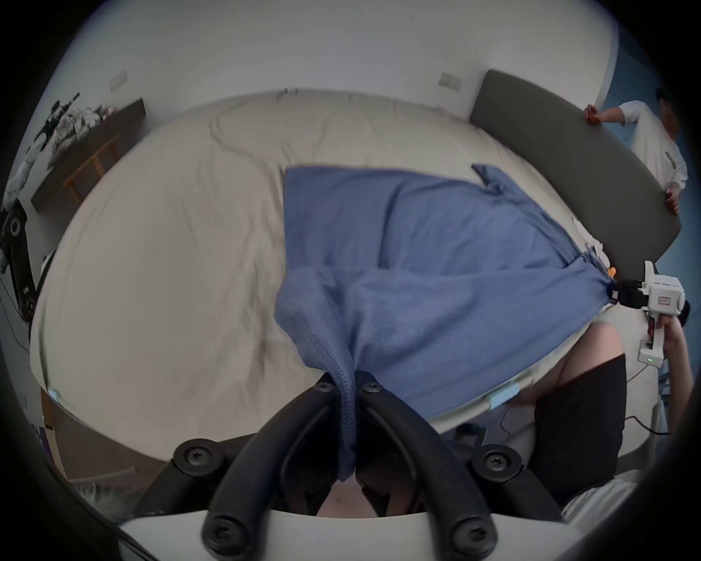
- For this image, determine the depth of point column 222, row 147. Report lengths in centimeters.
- Its depth is about 37.1 centimeters.
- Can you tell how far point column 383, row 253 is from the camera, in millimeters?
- It's about 235 millimeters away.
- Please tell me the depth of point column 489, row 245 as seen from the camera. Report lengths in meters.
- 0.267 meters or so.
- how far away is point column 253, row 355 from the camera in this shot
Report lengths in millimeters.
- I'd estimate 170 millimeters.
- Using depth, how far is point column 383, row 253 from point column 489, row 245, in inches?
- 6.9 inches or so.
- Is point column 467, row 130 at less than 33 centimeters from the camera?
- nope
